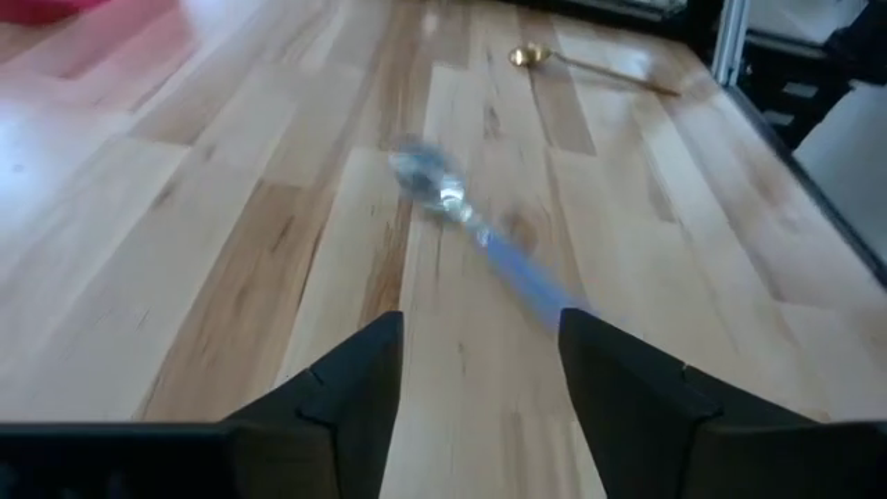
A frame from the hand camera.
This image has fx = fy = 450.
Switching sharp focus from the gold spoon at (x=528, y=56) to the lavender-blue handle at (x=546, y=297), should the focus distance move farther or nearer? nearer
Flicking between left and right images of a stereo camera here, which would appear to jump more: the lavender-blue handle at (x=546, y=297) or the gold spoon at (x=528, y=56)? the lavender-blue handle
